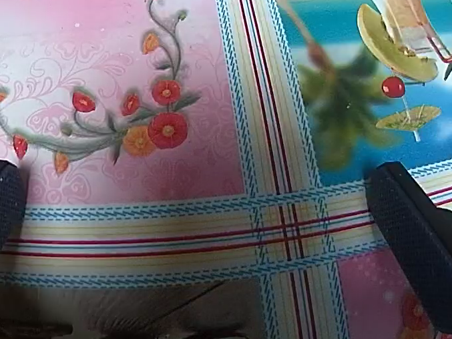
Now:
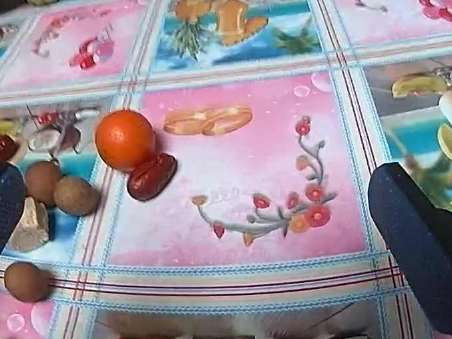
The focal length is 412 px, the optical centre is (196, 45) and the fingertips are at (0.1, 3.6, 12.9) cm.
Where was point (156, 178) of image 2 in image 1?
out of view
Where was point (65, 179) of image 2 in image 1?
out of view
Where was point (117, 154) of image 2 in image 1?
out of view
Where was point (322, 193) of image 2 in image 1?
[178, 92]
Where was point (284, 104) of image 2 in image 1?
out of view
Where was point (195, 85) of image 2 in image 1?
out of view
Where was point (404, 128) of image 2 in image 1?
[309, 3]
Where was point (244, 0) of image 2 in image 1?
out of view
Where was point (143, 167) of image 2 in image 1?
out of view
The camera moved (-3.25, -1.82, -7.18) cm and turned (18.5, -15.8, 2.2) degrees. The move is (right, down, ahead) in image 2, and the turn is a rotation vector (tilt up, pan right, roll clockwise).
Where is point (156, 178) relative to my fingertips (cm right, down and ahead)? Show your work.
In image 1: out of view, so can't triangulate
Depth ~ 20.7 cm
Right of the camera ~ -2.1 cm
Down from the camera ~ 7.0 cm
Offset = (right, down, depth) - fingertips = (-2.1, 7.0, 20.7) - (0.1, 3.6, 12.9) = (-2.2, 3.4, 7.8) cm
If I closed now, would that point be between the fingertips? no
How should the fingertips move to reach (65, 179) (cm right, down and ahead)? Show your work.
In image 1: out of view, so can't triangulate
Depth ~ 20.3 cm
Right of the camera ~ -7.0 cm
Down from the camera ~ 7.1 cm
Offset = (right, down, depth) - fingertips = (-7.0, 7.1, 20.3) - (0.1, 3.6, 12.9) = (-7.1, 3.5, 7.4) cm
If I closed now, would that point be between the fingertips? no
